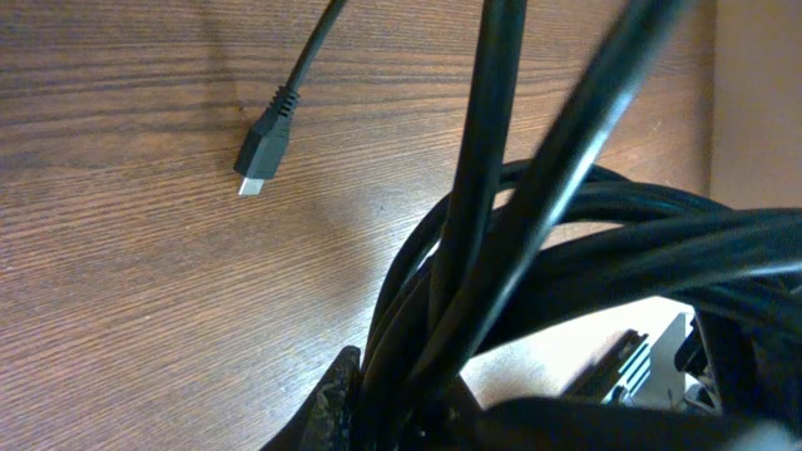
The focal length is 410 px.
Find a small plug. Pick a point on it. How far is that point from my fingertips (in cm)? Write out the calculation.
Where the fingertips would meet: pixel (398, 370), depth: about 9.5 cm
Small plug: pixel (263, 149), depth: about 19.2 cm
Ahead = object depth - fingertip depth = 19.2 - 9.5 = 9.7 cm
Right of the fingertips: about -6.4 cm
Down from the fingertips: about -7.0 cm
Distance = sqrt(ahead^2 + right^2 + down^2) = sqrt(9.7^2 + (-6.4)^2 + (-7.0)^2) = 13.6 cm
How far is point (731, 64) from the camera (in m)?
0.67
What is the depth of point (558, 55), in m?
0.36
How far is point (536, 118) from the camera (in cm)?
34.9
